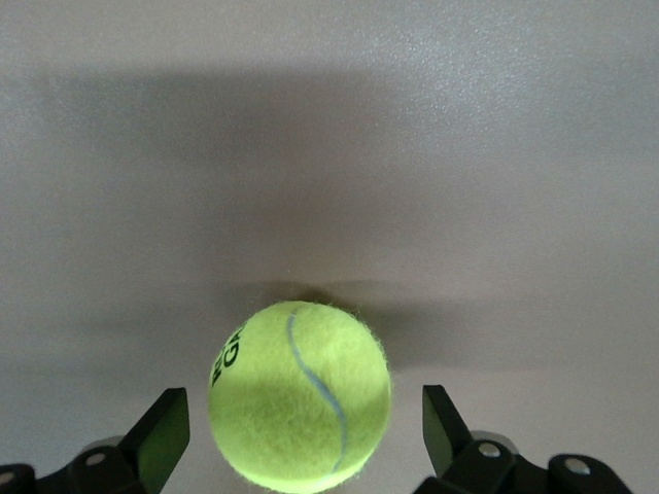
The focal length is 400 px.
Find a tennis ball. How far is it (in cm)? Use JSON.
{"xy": [301, 383], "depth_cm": 12.4}
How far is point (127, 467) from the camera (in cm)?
10.0
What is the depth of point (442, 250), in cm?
15.8
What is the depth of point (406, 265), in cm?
16.1
